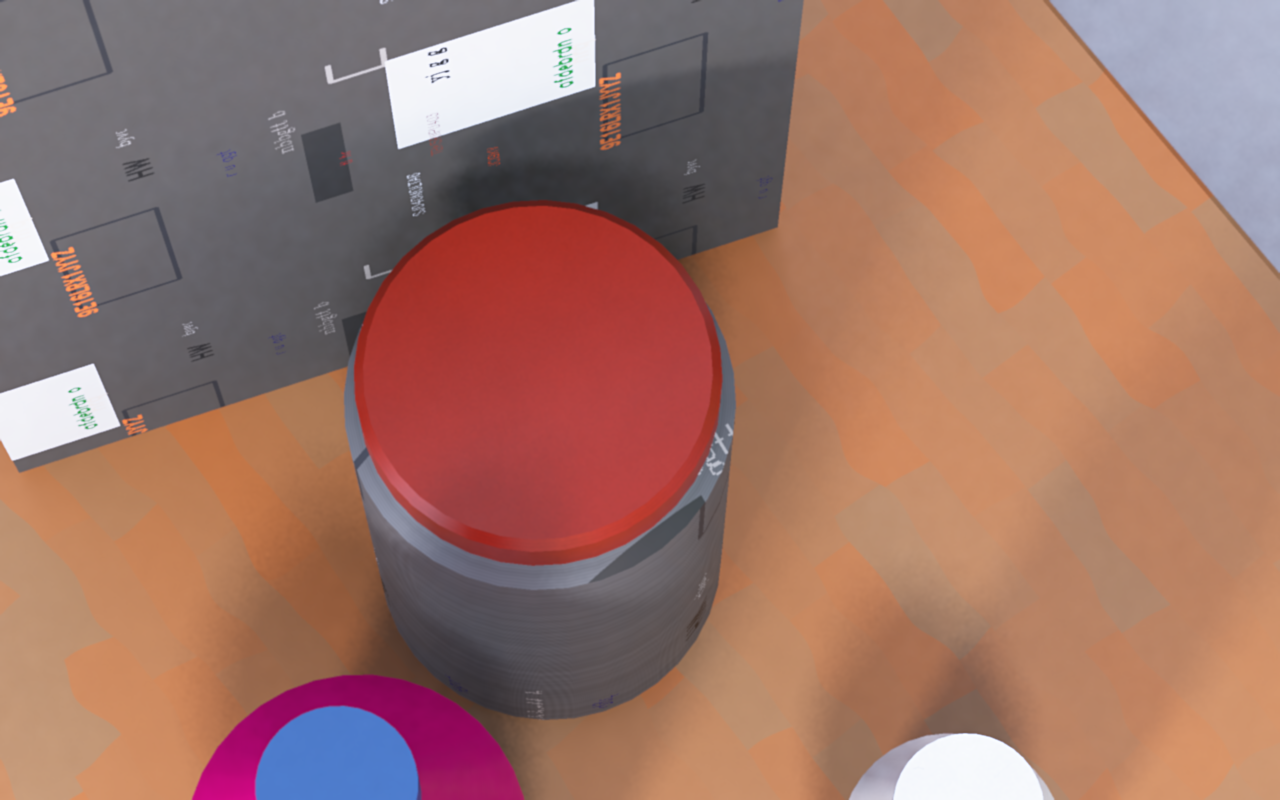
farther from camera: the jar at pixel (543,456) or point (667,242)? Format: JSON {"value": "point (667,242)"}
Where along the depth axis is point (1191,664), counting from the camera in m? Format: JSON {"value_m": 0.916}
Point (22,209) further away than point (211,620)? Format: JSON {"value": false}
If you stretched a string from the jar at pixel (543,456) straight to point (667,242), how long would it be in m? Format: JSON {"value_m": 0.164}
